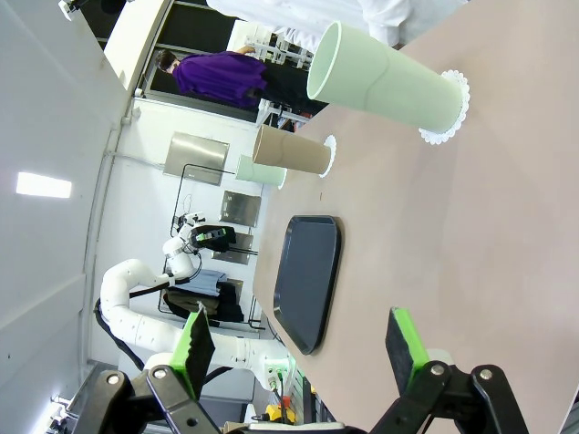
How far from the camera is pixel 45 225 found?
8.634ft

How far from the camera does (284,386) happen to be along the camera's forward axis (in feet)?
3.264

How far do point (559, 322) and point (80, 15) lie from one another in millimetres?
3529

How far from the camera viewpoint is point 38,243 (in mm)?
2537

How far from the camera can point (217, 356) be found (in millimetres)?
1001

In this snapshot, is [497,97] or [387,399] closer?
[497,97]

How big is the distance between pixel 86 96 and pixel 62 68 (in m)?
0.700

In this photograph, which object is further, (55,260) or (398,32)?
(55,260)

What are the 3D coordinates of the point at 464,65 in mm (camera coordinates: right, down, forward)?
(202, -178, 319)

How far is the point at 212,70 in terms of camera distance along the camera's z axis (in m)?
2.223

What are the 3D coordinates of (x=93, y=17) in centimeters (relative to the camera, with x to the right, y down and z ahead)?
(-259.2, -265.7, 325.1)

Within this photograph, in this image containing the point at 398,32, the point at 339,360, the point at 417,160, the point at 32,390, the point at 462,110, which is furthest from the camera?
the point at 32,390

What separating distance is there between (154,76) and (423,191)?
524.8 centimetres

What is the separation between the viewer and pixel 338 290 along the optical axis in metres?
0.533

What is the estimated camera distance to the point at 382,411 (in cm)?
34.0

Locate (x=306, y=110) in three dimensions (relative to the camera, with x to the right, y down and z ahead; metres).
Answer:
(0.143, -0.886, 2.659)

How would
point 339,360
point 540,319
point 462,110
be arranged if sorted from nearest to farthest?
point 540,319
point 462,110
point 339,360

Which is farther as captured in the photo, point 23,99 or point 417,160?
point 23,99

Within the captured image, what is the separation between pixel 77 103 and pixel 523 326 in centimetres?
374.8

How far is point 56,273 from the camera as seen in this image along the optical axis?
300.8 cm

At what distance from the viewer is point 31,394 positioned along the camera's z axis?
228.2 centimetres

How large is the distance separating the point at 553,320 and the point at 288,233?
2.333ft

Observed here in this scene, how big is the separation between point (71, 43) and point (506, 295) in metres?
3.411
